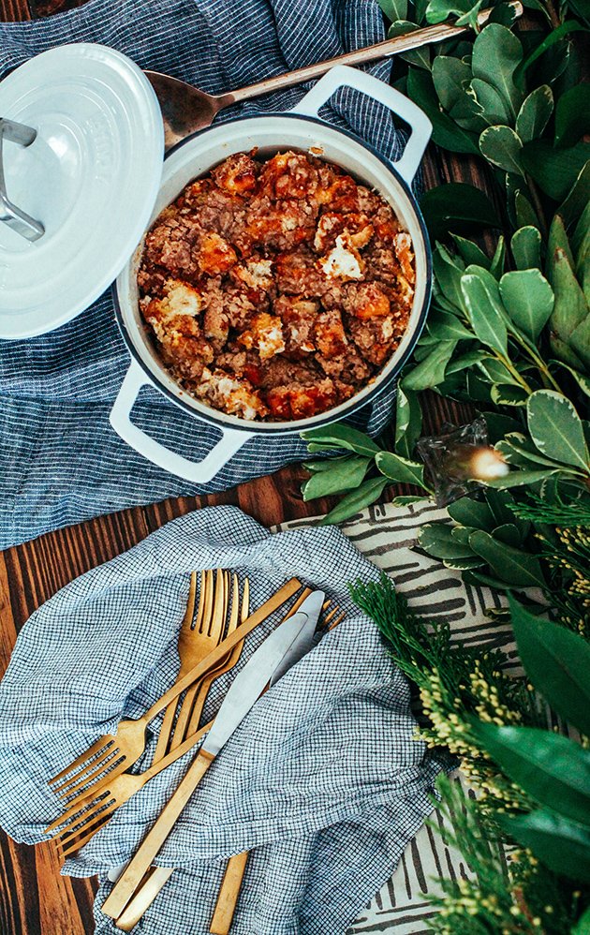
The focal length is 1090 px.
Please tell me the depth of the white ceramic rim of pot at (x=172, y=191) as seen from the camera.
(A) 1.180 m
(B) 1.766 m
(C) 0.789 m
C
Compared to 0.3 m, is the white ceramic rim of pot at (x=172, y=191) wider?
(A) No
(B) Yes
A
